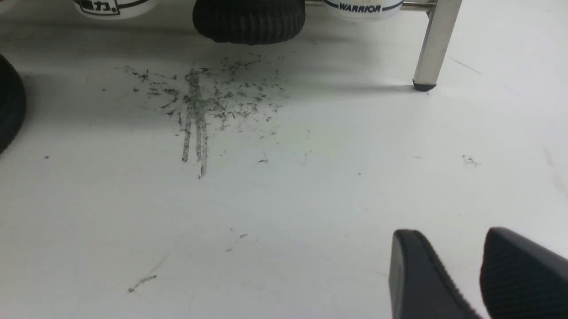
Depth to point (504,81), please. Round it.
41 cm.

Between point (24,272) and point (64,303), what's the distance? Round it.
4 cm.

Please give distance of point (386,44) from point (504,81). Round it.
13 cm.

Along the viewing direction, how far away is point (286,215)? Round it.
28 cm.

Next: depth of point (386,44) minus depth of point (377,105). Round it.
9 cm.

What is the depth value of point (24,272)? Round it.
24 cm.

What's the camera depth reading for point (64,303)? Round it.
23 cm.

